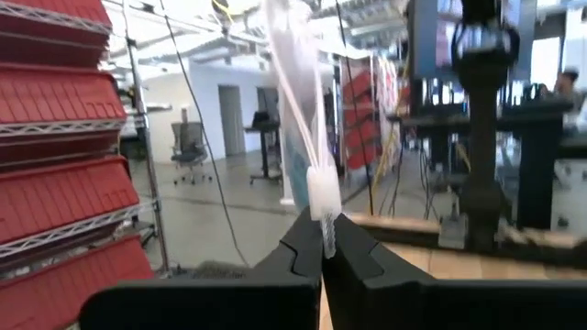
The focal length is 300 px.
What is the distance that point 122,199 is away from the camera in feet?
3.733

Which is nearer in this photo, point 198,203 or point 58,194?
point 58,194

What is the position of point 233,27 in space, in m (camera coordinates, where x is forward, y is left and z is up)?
(4.729, 1.000, 2.237)

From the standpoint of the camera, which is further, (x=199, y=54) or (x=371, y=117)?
(x=199, y=54)

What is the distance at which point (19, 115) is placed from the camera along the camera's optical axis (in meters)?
0.857

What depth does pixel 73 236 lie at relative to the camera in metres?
1.017

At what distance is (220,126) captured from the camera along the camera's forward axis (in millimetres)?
4903

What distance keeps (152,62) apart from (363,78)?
3133 mm

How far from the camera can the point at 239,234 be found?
2.745 meters

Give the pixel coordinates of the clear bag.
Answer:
(323, 198)

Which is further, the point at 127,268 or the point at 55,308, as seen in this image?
the point at 127,268

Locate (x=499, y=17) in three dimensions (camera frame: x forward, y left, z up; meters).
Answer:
(0.513, -0.355, 0.262)

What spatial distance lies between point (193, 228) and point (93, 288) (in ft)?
6.376

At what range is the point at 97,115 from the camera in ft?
3.366

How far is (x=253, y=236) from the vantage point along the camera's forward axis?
8.829 ft

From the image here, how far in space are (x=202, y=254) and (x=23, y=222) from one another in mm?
1596

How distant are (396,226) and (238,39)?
186.85 inches

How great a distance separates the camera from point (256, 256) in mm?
2291
